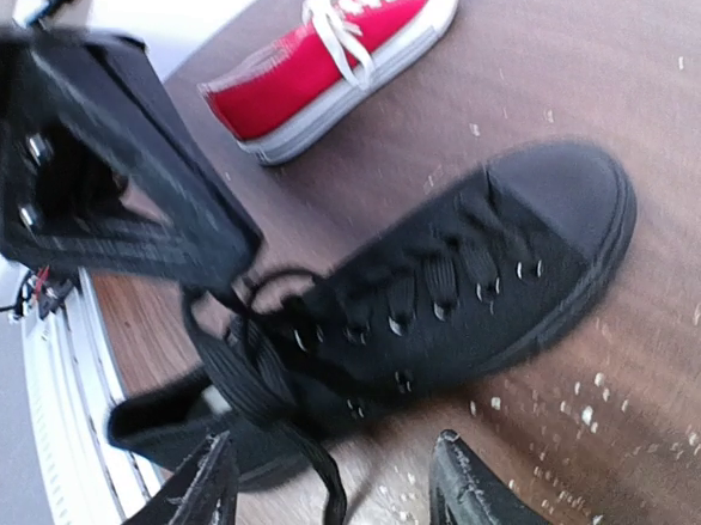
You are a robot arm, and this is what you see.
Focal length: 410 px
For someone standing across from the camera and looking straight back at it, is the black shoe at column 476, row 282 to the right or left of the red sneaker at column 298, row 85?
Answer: left
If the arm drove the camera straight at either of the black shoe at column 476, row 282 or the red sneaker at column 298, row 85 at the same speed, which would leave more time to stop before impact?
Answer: the red sneaker
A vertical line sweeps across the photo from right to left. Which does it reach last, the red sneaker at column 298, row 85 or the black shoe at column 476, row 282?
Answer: the red sneaker
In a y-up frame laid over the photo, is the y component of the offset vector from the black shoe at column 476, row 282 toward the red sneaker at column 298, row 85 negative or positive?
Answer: positive
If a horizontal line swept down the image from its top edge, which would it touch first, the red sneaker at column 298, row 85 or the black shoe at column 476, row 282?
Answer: the red sneaker
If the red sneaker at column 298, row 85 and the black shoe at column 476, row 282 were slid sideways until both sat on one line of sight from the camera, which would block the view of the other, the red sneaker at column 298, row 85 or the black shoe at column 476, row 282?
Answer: the black shoe
